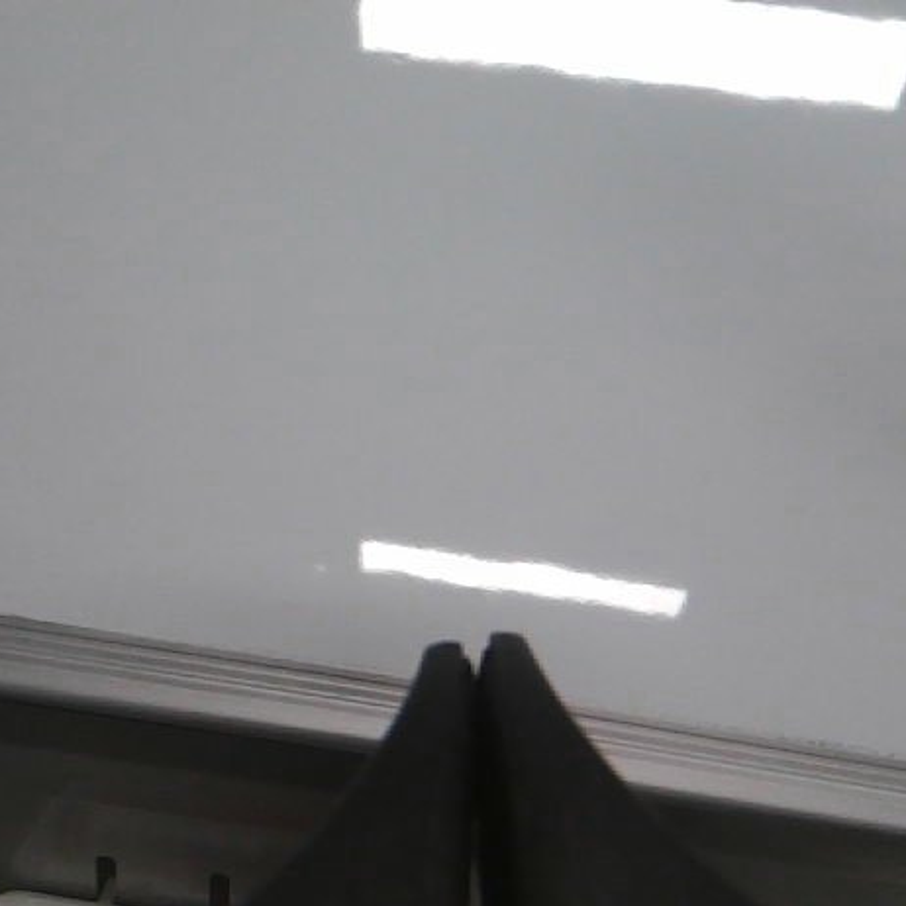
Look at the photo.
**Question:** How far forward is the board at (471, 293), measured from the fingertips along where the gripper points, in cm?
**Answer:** Around 17.8 centimeters to go.

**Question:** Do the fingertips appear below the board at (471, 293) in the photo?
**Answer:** Yes.

